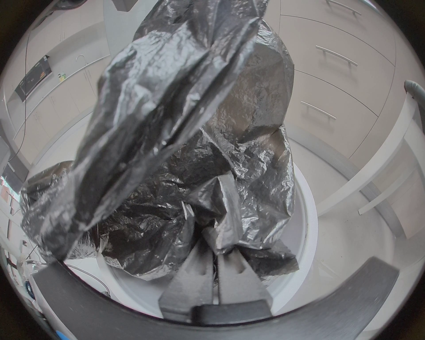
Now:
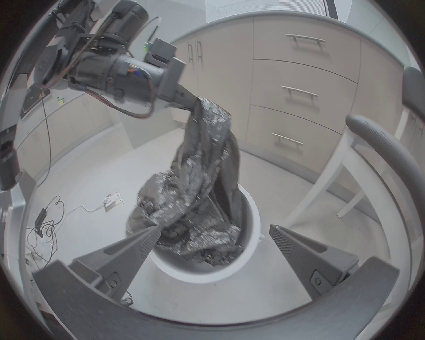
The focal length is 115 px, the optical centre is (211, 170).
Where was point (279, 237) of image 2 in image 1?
on the gripper
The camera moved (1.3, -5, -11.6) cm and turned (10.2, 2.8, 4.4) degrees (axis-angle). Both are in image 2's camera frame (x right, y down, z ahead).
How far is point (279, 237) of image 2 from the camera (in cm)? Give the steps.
Match in image 1: it moves with the camera, so can't triangulate
Estimated depth ≈ 7.4 cm
